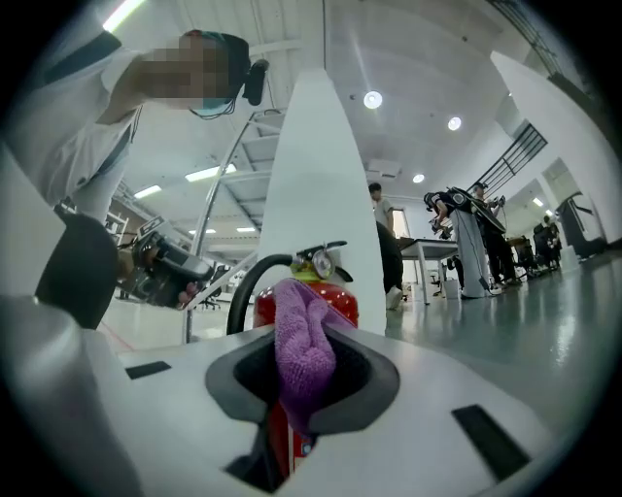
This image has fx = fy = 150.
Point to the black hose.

(x=243, y=287)

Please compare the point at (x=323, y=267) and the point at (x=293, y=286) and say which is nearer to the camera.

The point at (x=293, y=286).

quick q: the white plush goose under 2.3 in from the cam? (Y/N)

I can't tell, because I don't see any white plush goose.

